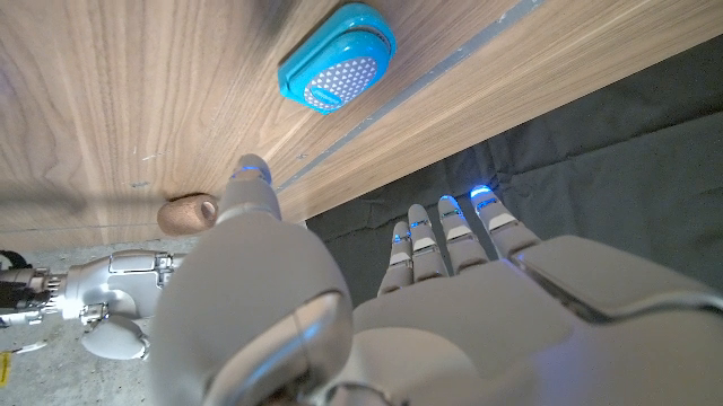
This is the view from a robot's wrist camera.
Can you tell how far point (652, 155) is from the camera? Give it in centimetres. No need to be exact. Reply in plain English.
That's 39 cm.
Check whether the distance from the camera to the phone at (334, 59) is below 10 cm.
No.
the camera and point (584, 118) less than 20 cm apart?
No.
